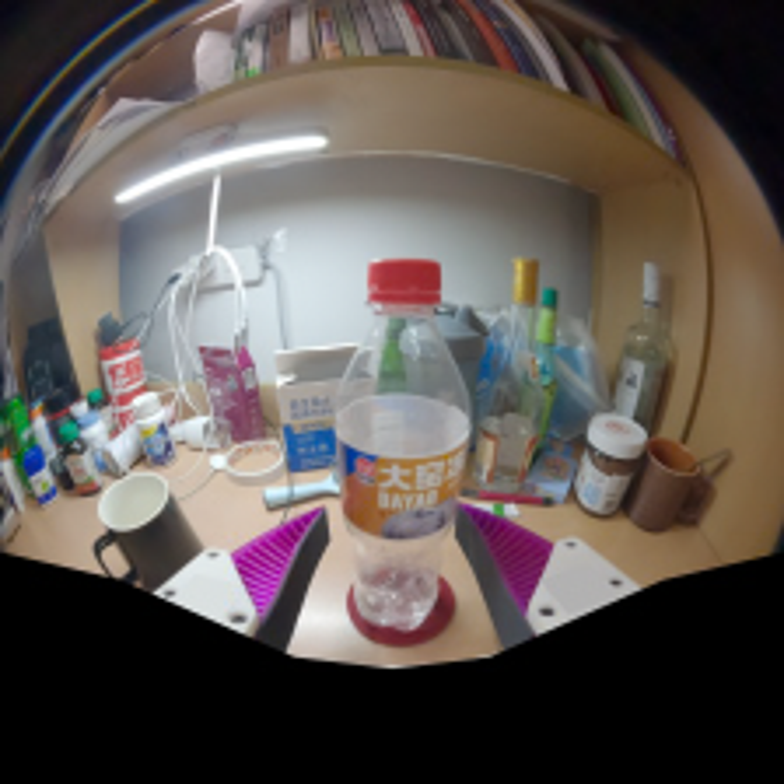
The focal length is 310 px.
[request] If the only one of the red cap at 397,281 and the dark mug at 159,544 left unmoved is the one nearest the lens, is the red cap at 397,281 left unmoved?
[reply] Yes.
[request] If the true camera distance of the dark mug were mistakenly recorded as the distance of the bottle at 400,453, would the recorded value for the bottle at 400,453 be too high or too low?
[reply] Too high.
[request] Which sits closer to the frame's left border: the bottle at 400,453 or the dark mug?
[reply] The dark mug.
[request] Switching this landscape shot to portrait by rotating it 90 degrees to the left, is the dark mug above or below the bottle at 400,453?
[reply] Below.
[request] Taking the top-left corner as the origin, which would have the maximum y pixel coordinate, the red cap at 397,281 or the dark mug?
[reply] The dark mug.
